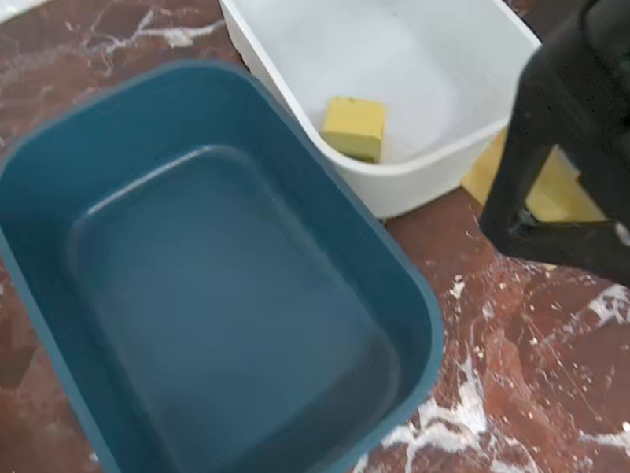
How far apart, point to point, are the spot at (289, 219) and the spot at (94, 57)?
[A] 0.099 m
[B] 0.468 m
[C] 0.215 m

[C]

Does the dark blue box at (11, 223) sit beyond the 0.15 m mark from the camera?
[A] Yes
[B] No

[A]

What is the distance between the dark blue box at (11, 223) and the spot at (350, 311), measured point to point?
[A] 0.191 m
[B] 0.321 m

[A]

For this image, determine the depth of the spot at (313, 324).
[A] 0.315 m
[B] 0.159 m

[A]

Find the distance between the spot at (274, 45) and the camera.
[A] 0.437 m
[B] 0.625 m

[A]

